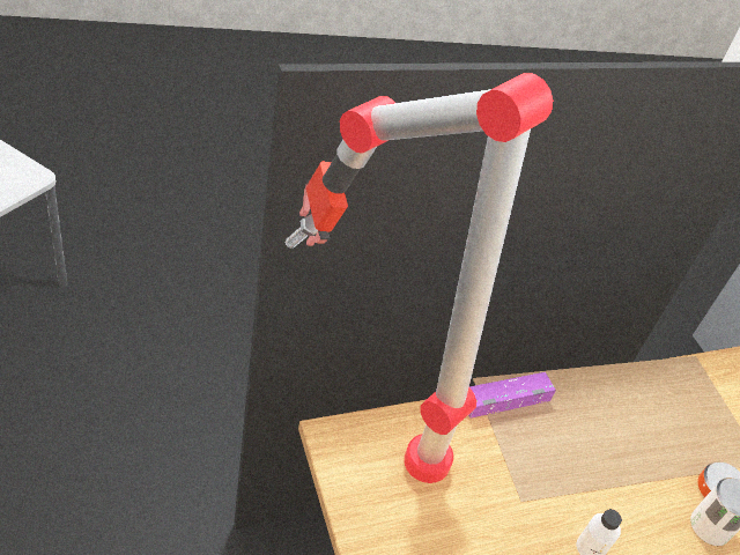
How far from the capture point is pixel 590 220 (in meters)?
1.782

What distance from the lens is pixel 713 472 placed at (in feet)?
4.829

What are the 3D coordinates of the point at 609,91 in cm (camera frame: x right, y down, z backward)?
(45.0, -34.8, -152.1)

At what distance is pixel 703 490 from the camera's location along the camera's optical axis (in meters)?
1.465

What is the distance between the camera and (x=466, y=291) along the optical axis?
1130mm

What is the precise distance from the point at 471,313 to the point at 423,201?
1.574 feet

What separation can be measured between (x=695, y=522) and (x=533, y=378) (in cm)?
37.8

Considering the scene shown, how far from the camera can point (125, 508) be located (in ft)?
7.542

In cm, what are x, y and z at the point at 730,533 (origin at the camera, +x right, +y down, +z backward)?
(61.3, 43.6, -137.0)

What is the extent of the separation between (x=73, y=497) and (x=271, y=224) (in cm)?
122.6

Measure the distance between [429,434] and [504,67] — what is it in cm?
63.9

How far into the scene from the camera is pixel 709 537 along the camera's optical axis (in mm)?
1391

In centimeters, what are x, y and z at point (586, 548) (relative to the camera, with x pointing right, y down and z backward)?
(35.6, 44.6, -133.4)

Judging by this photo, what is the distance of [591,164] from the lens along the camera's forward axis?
165.3cm

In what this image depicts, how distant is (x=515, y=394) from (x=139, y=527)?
124.9 cm

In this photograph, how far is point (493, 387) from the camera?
1528mm

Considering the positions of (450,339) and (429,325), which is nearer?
(450,339)

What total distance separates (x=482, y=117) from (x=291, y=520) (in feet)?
5.506

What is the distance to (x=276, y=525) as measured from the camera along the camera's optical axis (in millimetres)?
2330
